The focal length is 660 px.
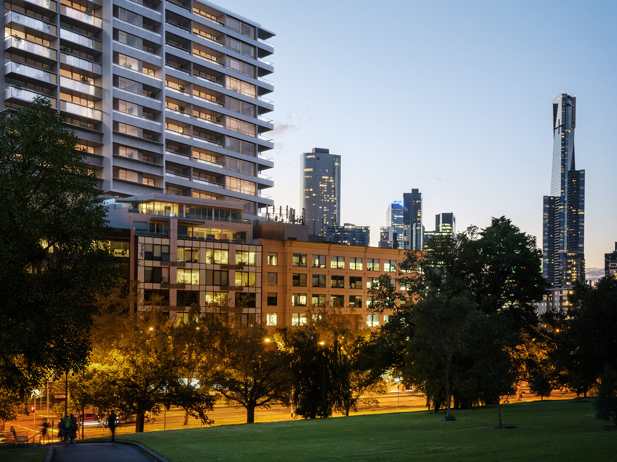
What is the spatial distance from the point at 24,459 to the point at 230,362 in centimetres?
3773

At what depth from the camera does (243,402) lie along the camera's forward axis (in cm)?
6779

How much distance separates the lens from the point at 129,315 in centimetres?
7691

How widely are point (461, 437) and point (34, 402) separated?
206 ft

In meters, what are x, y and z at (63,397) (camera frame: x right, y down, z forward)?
(-29.33, 20.00, 80.36)

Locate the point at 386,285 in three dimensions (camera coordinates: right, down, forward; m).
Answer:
(7.49, 5.27, 63.46)

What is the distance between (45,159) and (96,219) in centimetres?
397

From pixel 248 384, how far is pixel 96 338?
49.7 ft

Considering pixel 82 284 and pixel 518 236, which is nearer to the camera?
pixel 82 284

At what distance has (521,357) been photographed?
61.9m

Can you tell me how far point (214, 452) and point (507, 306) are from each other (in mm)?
42118

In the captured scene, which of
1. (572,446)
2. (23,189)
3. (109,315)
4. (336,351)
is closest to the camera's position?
(572,446)

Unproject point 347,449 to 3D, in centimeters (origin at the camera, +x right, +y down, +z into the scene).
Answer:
(169, 949, 2882)

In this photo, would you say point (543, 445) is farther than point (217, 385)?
No

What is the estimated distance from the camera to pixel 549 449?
25.5 m

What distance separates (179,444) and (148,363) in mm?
25744

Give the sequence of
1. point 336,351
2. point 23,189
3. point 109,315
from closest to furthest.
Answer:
1. point 23,189
2. point 336,351
3. point 109,315

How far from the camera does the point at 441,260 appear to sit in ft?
210

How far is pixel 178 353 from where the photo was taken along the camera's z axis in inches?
2541

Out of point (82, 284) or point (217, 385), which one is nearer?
point (82, 284)

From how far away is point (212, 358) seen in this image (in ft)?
216

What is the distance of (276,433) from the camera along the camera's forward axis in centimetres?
3813

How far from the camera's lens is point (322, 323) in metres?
74.6
